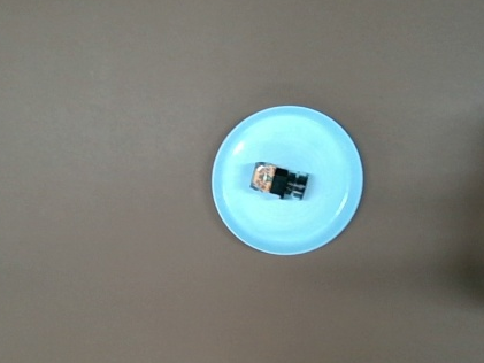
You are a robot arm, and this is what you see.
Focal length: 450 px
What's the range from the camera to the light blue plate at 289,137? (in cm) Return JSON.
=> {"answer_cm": 55.6}
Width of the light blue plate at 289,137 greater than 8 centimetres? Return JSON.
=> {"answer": true}
